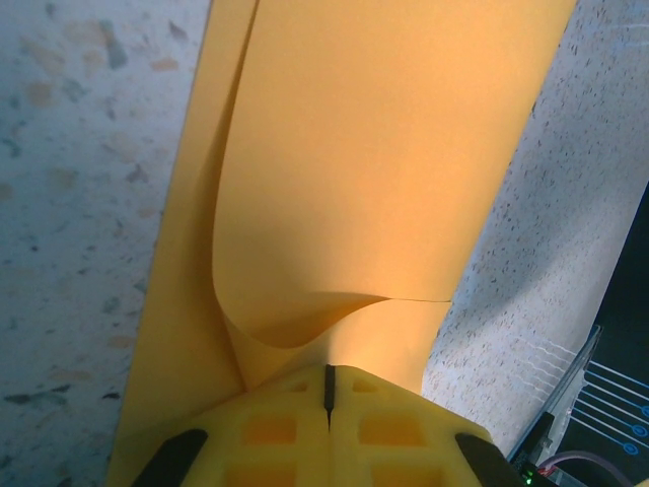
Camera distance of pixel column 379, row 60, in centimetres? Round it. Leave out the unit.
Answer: 7
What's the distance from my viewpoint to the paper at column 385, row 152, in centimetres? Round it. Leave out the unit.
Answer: 8
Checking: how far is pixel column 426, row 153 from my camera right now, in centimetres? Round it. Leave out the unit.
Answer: 9
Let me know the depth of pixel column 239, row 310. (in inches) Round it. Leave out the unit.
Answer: 3
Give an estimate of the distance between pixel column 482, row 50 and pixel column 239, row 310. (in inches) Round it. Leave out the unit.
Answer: 3
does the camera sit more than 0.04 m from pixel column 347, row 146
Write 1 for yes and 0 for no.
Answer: 1
